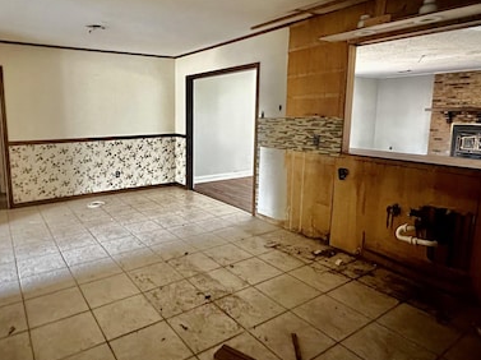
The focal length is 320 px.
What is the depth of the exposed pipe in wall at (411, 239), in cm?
251.6
